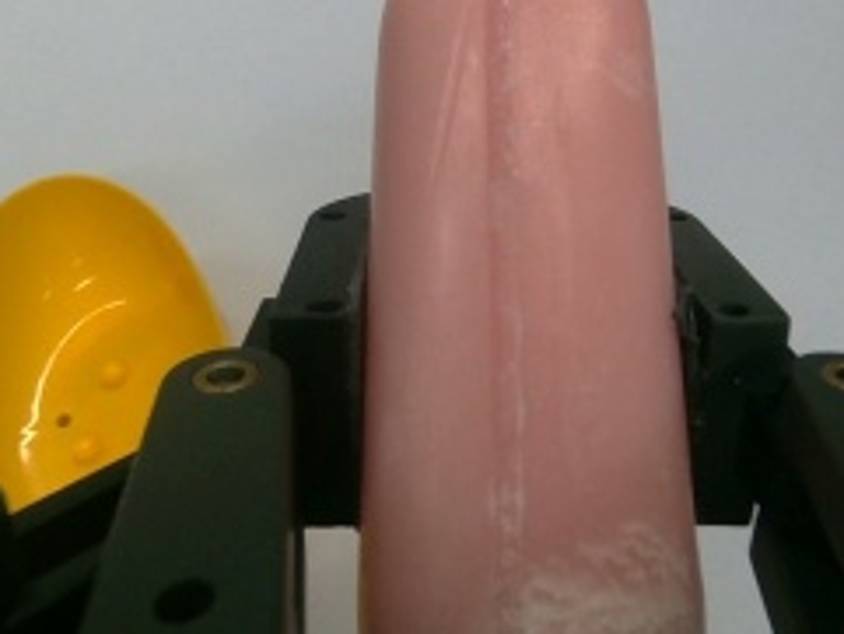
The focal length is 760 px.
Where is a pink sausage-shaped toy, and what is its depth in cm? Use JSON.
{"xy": [527, 523], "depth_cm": 7.0}
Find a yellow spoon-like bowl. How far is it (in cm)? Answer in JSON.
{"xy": [75, 309], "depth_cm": 20.8}
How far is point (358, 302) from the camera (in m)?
0.086
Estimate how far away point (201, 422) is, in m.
0.070
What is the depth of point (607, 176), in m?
0.082
